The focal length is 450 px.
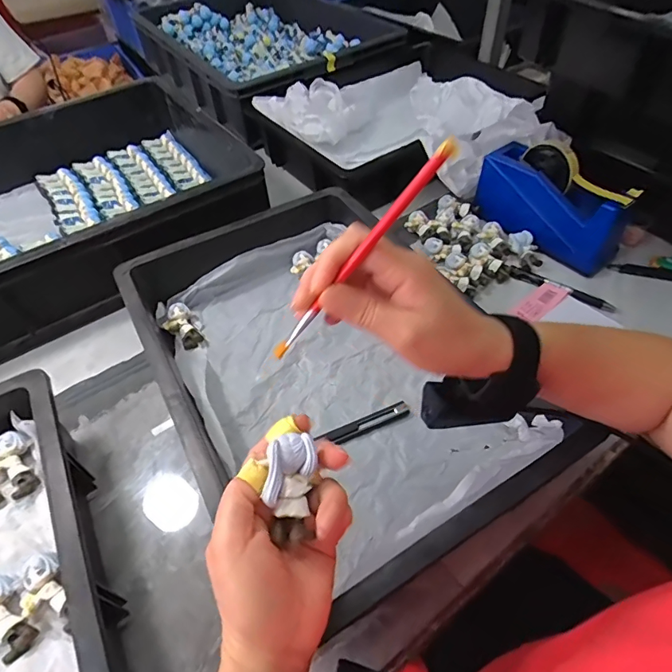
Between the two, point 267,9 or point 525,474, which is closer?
point 525,474

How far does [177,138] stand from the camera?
837 mm

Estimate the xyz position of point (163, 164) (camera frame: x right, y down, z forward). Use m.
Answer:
(-0.304, -0.303, 0.793)

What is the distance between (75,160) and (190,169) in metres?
0.209

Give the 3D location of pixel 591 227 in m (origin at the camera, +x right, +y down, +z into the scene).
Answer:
(0.297, -0.126, 0.522)

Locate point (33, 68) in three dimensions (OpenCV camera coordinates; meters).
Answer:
(-0.718, -0.637, 1.068)

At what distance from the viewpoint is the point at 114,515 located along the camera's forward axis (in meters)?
0.432

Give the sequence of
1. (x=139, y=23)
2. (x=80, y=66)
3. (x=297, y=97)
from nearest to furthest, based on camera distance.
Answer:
1. (x=297, y=97)
2. (x=139, y=23)
3. (x=80, y=66)

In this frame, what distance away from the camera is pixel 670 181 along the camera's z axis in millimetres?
511

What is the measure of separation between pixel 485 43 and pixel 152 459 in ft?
2.696

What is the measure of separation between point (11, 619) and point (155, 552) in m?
0.108

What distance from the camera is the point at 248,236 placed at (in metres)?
0.601

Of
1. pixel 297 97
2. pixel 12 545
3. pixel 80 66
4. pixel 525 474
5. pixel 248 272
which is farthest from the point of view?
pixel 80 66

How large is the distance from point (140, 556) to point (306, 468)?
239 millimetres

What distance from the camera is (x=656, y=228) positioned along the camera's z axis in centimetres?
54.9

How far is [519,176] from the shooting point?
0.575m

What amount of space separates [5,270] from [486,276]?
22.45 inches

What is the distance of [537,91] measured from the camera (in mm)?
687

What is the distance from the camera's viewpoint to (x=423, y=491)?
421 millimetres

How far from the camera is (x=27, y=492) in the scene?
1.357ft

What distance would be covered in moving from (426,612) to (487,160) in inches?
21.41

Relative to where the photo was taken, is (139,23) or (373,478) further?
(139,23)

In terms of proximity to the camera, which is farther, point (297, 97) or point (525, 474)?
point (297, 97)
